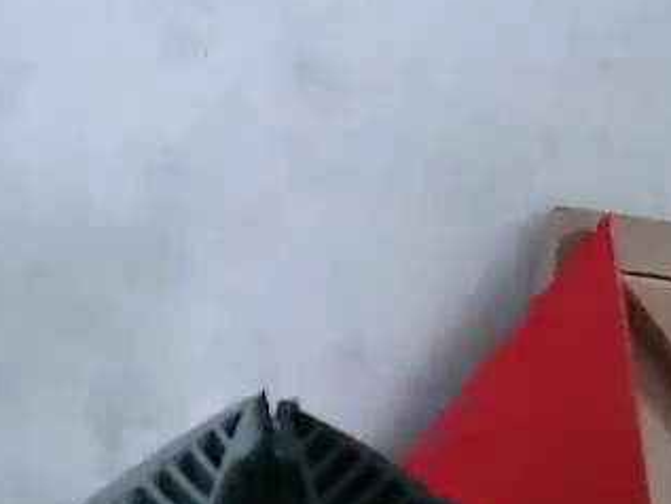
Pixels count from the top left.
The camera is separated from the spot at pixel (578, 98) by 0.160 meters.
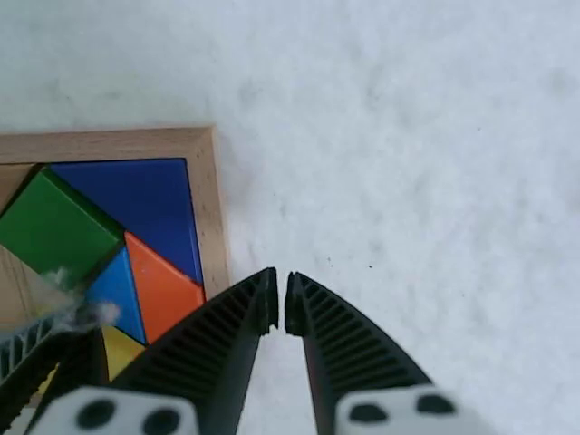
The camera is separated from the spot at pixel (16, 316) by 0.175 meters.
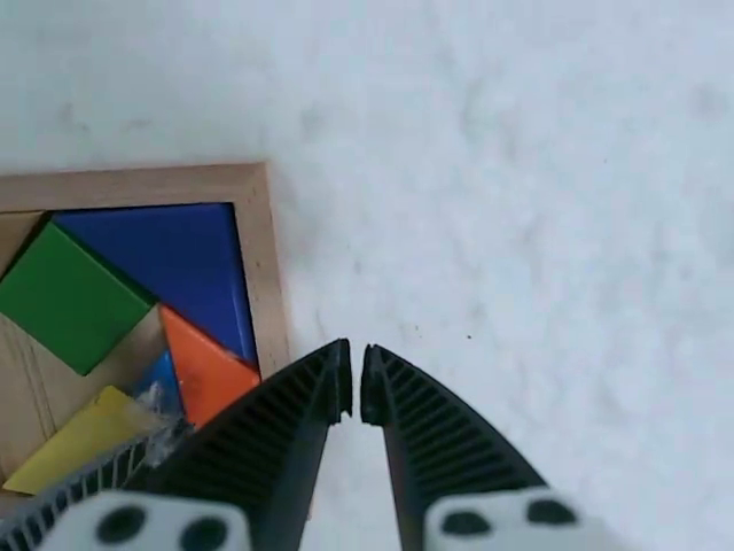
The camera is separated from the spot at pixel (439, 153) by 0.134 meters.
